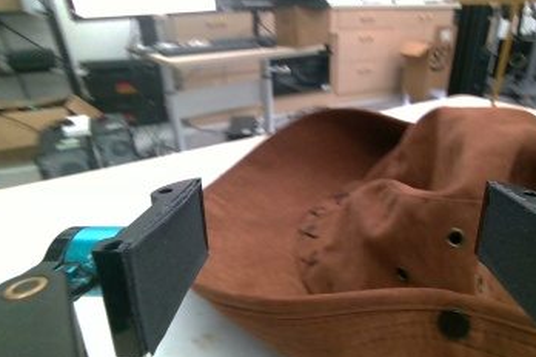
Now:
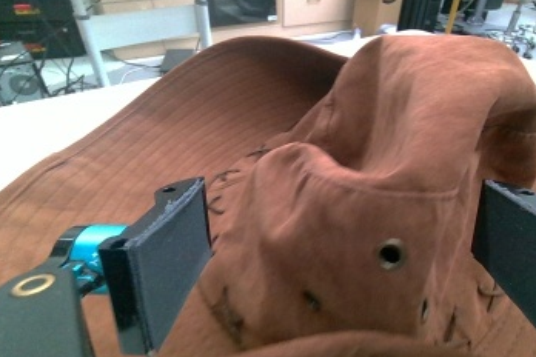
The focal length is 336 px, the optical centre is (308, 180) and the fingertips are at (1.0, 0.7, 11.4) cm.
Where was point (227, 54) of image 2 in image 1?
[313, 122]
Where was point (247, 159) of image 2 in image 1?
[329, 200]
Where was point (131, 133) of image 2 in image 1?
[243, 179]
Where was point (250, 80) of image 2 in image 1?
[329, 141]
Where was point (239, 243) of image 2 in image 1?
[339, 251]
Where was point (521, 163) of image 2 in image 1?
out of view
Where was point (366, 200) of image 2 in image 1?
[439, 204]
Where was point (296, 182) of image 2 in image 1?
[387, 201]
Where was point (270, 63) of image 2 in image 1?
[345, 128]
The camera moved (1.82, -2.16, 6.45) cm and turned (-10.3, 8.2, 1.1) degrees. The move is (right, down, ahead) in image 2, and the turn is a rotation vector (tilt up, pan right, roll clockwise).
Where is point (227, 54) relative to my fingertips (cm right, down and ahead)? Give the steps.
Match in image 1: (313, 122)
Lens distortion: small
Without the rotation = (313, 122) rotated by (10.3, -8.2, -1.1) degrees = (262, 57)
Disparity in x = 262 - 227 = 35 px
Pixels from centre = 262 - 308 = -46 px
Depth = (focal length · move right - pixels from centre · move ahead) / disparity = (336 · 1.82 - (-46) · 6.45) / 35 = (611.52 - (-296.7)) / 35 = 908.22 / 35 = 25.9 cm
Right of the camera = (x - centre x) · depth / focal length = (227 - 308) · 25.9 / 336 = -6.2 cm
Down from the camera = (y - centre y) · depth / focal length = (54 - 180) · 25.9 / 336 = -9.7 cm
Offset = (right, down, depth) - fingertips = (-6.2, -9.7, 25.9) - (1.0, 0.7, 11.4) = (-7.2, -10.4, 14.5) cm
Between the fingers? no
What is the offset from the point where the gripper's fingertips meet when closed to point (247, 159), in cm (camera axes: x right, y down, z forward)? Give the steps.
Match in image 1: (329, 200)
Lens distortion: small
Without the rotation = (329, 200) rotated by (10.3, -8.2, -1.1) degrees = (280, 139)
Disparity in x = 280 - 247 = 33 px
Pixels from centre = 280 - 308 = -28 px
Depth = (focal length · move right - pixels from centre · move ahead) / disparity = (336 · 1.82 - (-28) · 6.45) / 33 = (611.52 - (-180.6)) / 33 = 792.12 / 33 = 24.0 cm
Right of the camera = (x - centre x) · depth / focal length = (247 - 308) · 24.0 / 336 = -4.4 cm
Down from the camera = (y - centre y) · depth / focal length = (159 - 180) · 24.0 / 336 = -1.5 cm
Offset = (right, down, depth) - fingertips = (-4.4, -1.5, 24.0) - (1.0, 0.7, 11.4) = (-5.4, -2.2, 12.6) cm
Between the fingers? no
